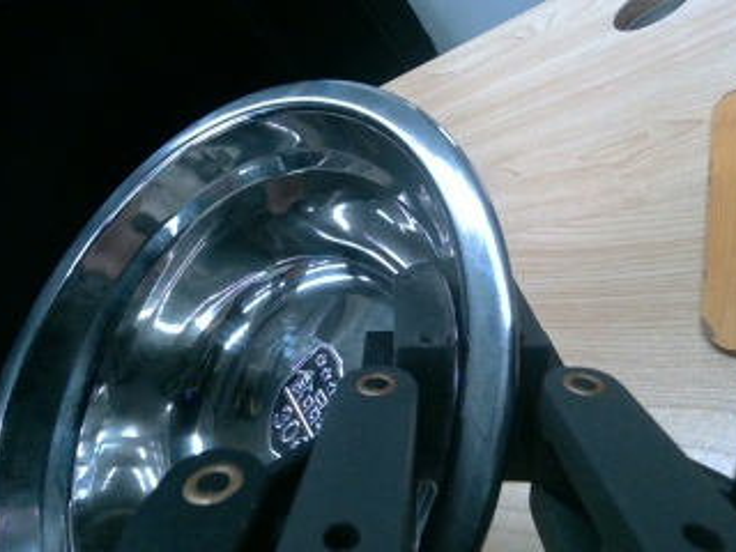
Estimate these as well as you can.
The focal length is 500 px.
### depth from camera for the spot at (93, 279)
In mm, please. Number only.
189

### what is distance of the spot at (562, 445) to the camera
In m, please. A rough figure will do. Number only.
0.06

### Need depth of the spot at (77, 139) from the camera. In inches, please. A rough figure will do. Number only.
38

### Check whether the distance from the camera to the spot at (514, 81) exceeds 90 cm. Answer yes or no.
no

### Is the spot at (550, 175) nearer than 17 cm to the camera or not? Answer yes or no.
no

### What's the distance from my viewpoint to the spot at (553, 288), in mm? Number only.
231

